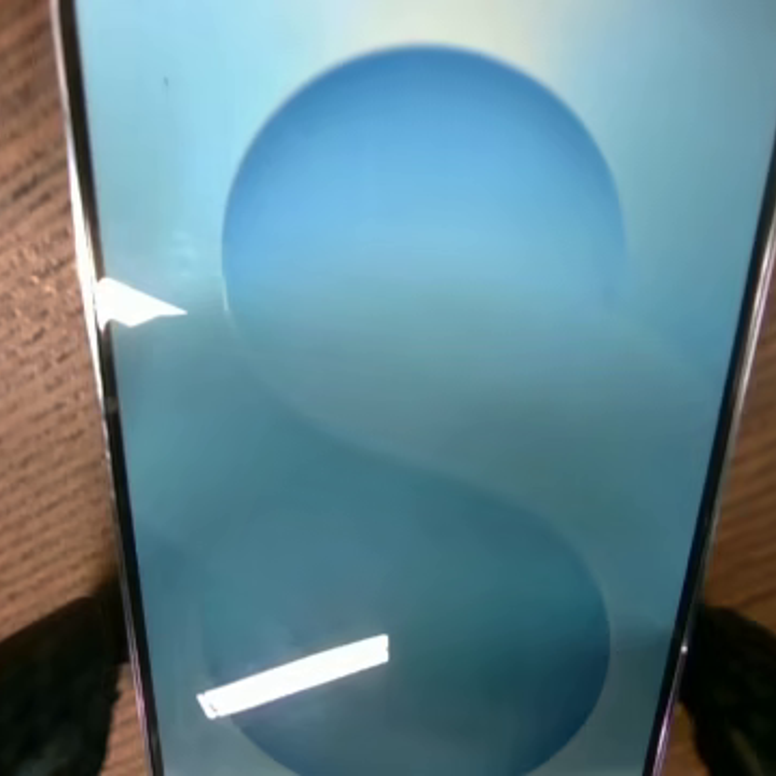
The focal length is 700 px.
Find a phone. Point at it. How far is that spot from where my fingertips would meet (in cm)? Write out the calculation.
Where the fingertips would meet: pixel (406, 637), depth ~ 9.5 cm
Phone: pixel (427, 201), depth ~ 6.8 cm
Forward = object depth - fingertip depth = 6.8 - 9.5 = -2.7 cm
Right of the fingertips ~ 0.2 cm
Down from the fingertips ~ -5.2 cm
Distance = sqrt(forward**2 + right**2 + down**2) = sqrt((-2.7)**2 + 0.2**2 + (-5.2)**2) = 5.9 cm
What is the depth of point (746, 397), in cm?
8.4
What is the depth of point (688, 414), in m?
0.076
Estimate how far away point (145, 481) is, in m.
0.079
